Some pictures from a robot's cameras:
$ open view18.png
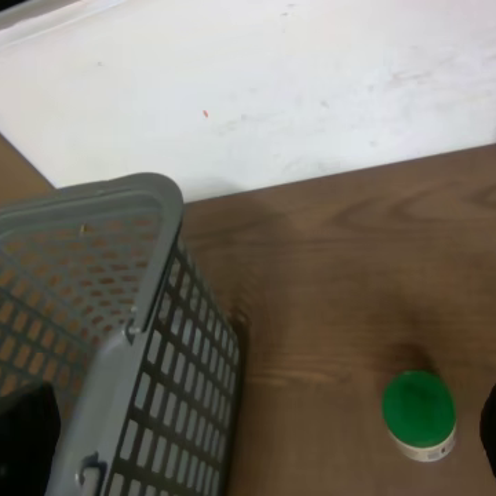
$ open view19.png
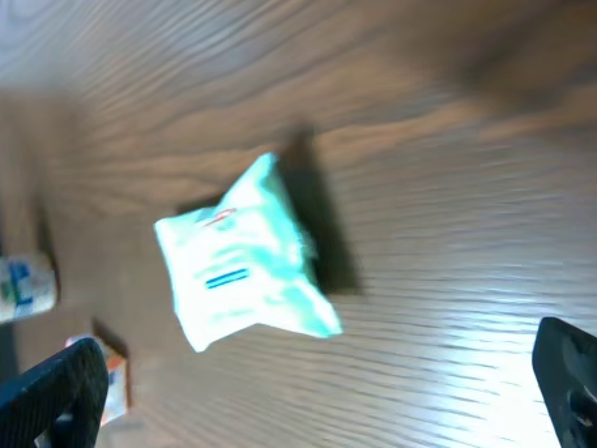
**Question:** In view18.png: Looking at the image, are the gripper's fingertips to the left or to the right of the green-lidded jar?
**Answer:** Left

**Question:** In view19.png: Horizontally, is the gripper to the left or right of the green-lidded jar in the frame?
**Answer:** Right

